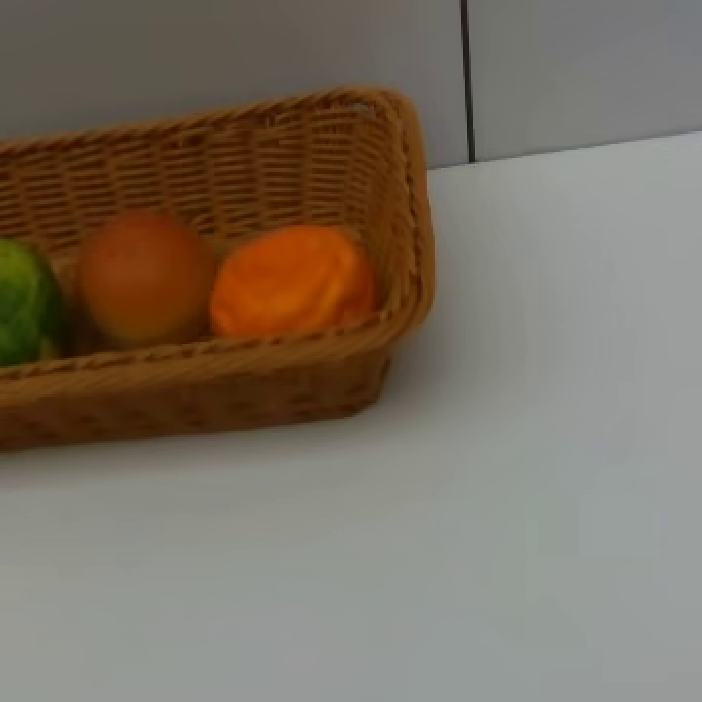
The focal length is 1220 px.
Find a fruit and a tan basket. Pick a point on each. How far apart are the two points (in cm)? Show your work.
Fruit: at (300, 278), depth ~ 51.6 cm
Tan basket: at (326, 156), depth ~ 62.2 cm
Difference across the image ~ 8.2 cm
Depth difference = 62.2 - 51.6 = 10.6 cm
Distance = sqrt(difference across the image**2 + depth difference**2) = sqrt(8.2**2 + 10.6**2) = 13.4 cm
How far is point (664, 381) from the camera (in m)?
0.531
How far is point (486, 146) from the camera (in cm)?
65.7
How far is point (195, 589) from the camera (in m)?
0.490
